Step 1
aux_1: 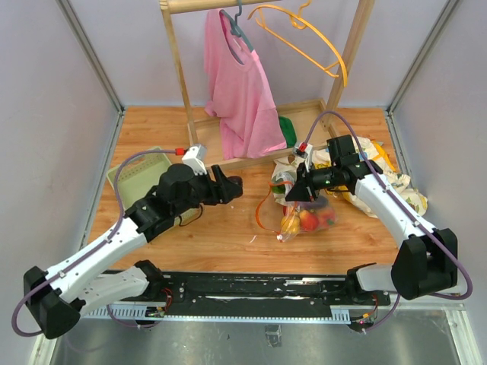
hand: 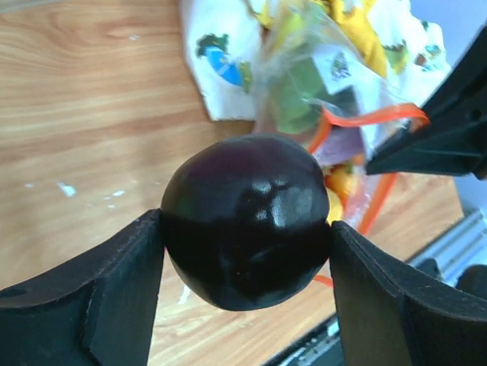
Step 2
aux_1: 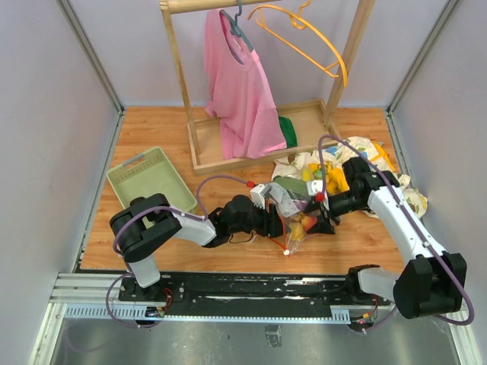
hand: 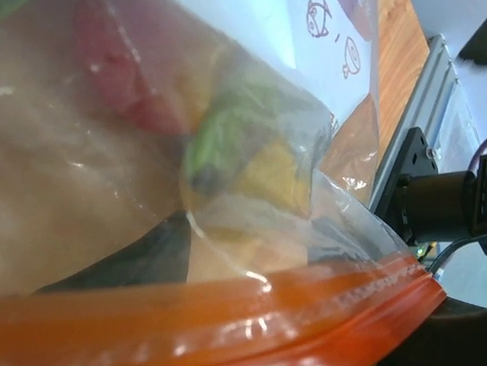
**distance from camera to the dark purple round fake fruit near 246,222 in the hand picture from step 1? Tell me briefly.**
It's roughly 11.7 cm from the lens.

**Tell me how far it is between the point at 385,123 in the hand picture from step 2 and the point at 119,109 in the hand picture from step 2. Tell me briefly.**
Somewhere around 28.2 cm.

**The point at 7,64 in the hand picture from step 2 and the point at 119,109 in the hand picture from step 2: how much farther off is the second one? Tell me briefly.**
The gap is 3.0 cm.

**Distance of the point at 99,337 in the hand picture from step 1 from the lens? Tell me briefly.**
The camera is 8.4 cm from the point at 99,337 in the hand picture from step 1.

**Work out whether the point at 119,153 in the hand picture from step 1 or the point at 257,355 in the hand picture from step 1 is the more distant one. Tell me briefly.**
The farther one is the point at 257,355 in the hand picture from step 1.

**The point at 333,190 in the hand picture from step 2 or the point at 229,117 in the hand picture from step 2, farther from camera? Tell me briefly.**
The point at 333,190 in the hand picture from step 2.

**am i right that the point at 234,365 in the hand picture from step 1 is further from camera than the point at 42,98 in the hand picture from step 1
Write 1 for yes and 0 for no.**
1

